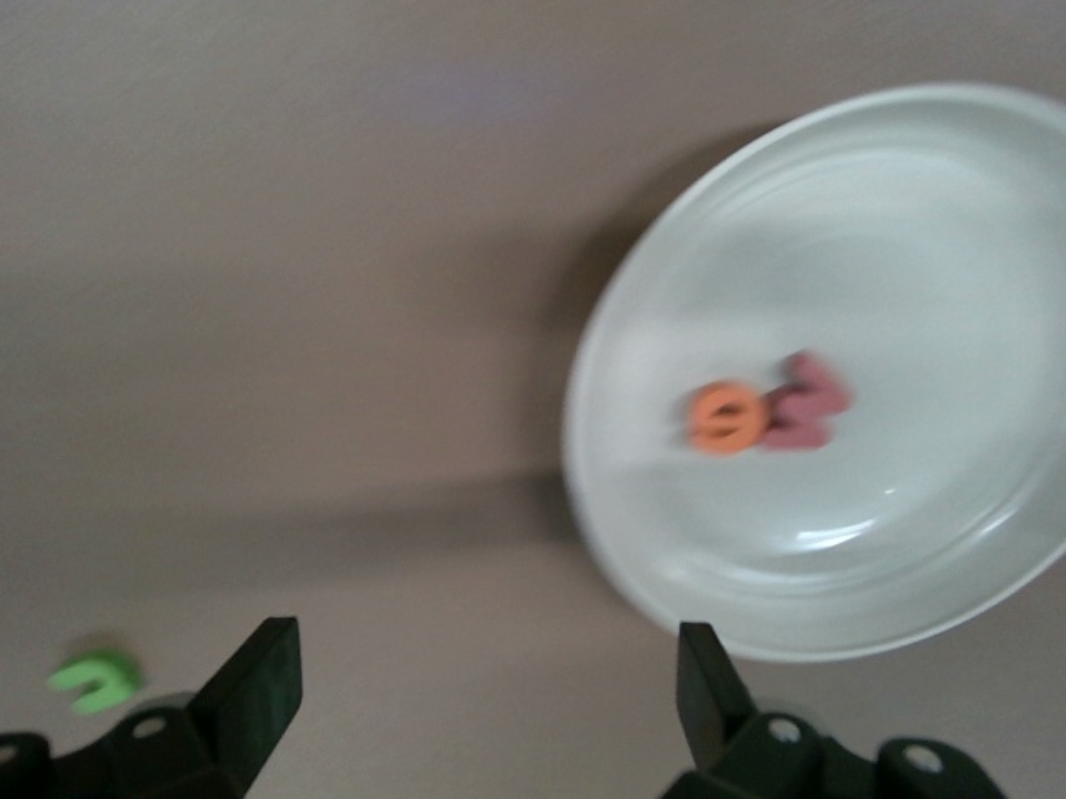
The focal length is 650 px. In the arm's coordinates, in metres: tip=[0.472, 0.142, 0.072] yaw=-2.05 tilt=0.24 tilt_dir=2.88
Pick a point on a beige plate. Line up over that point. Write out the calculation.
Beige plate: pixel (668, 550)
Spot straight below the gripper: (493, 490)
Error right in the picture ≈ 0.064 m
Error up in the picture ≈ -0.022 m
Picture right, in the arm's axes = (cos(yaw), sin(yaw)) = (cos(-2.05), sin(-2.05)) = (-0.461, -0.887)
Picture up, in the arm's axes = (-sin(yaw), cos(yaw)) = (0.887, -0.461)
Move = error right × picture right + error up × picture up = 0.064 × (-0.461, -0.887) + (-0.022) × (0.887, -0.461) = (-0.049, -0.047) m
Target = tip + move = (0.472, 0.142) + (-0.049, -0.047) = (0.423, 0.095) m
Length of the move = √((-0.049)² + (-0.047)²) = 0.068 m
Lined up to begin with (within 0.02 m)? 0.068 ≥ 0.02, so no
